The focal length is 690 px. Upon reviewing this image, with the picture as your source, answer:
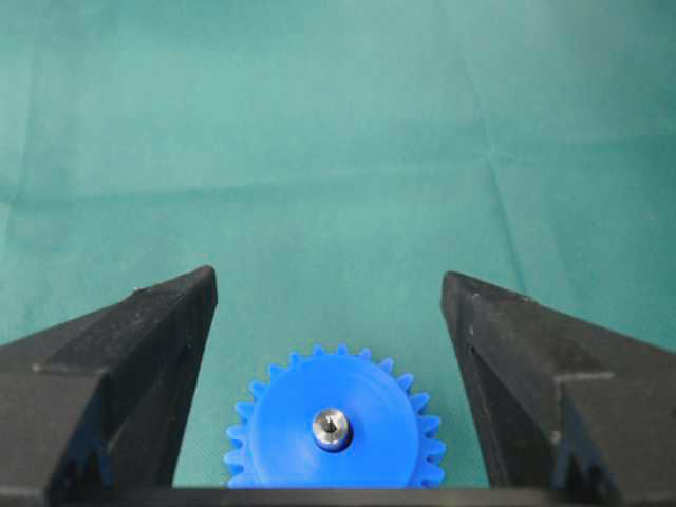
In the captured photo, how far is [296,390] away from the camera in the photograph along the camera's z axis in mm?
243

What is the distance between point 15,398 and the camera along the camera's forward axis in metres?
0.082

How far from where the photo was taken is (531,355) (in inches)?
3.85

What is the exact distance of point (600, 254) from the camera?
0.320 metres

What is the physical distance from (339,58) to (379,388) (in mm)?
213

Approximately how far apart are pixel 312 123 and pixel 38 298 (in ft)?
0.525

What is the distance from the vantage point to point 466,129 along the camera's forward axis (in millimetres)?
358

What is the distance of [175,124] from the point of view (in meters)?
0.362

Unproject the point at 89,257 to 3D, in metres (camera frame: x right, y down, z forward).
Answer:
(-0.115, -0.003, 0.322)

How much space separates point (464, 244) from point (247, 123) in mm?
131

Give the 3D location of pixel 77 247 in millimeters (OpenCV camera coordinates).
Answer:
(-121, -8, 325)

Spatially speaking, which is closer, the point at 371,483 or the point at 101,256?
the point at 371,483

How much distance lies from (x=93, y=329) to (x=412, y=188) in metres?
0.251

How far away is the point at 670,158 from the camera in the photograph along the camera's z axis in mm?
347

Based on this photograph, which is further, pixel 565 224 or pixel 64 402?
pixel 565 224

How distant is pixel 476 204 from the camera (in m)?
0.335

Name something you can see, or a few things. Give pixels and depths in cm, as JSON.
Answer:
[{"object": "medium gear", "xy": [280, 433], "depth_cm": 23.6}]

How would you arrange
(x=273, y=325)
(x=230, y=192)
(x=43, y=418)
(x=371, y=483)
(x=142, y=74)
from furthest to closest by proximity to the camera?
1. (x=142, y=74)
2. (x=230, y=192)
3. (x=273, y=325)
4. (x=371, y=483)
5. (x=43, y=418)
